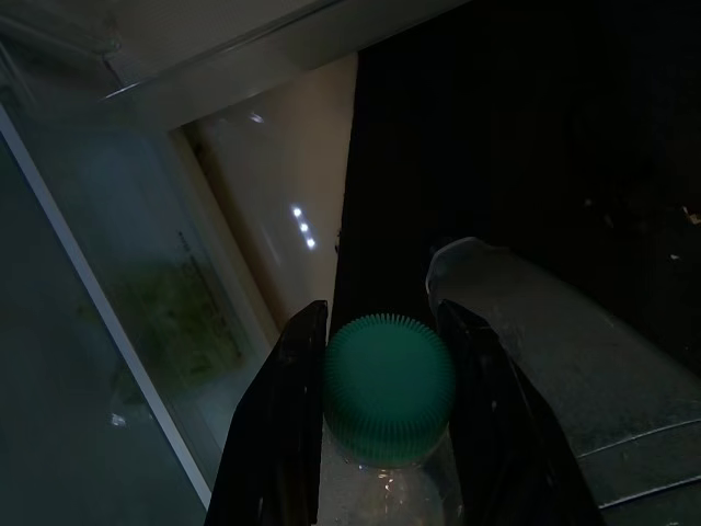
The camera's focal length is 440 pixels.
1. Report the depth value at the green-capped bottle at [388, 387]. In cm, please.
8.8 cm, roughly.
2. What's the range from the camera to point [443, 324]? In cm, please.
It's 10.5 cm away.
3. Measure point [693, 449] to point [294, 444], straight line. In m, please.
0.097 m
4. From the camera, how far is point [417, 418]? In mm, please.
It's 85 mm away.
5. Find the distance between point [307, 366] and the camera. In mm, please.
I'd estimate 84 mm.
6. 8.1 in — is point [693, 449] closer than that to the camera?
Yes
